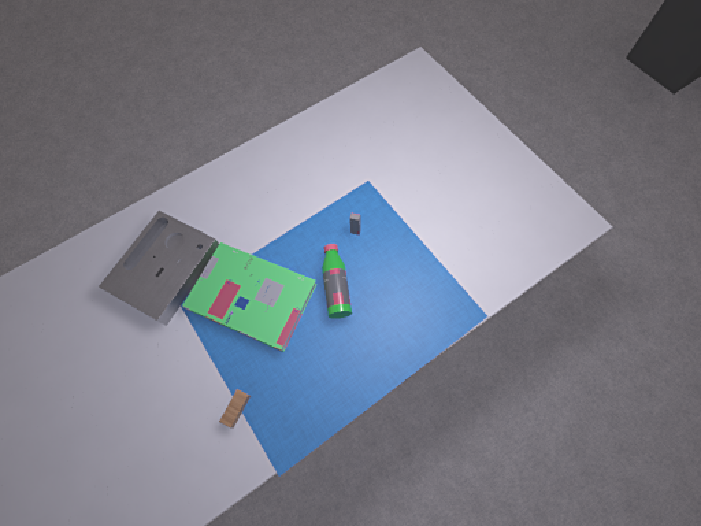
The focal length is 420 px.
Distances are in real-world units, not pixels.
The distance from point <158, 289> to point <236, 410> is 30.0 cm.
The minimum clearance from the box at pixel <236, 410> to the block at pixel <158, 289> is 21.6 cm.
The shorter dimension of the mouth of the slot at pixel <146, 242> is 2.9 cm.
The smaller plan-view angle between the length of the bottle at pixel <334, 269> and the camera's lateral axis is 82 degrees.
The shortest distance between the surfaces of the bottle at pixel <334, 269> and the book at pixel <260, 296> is 1.7 cm.
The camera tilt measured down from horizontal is 67 degrees.
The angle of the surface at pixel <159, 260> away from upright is 89 degrees.
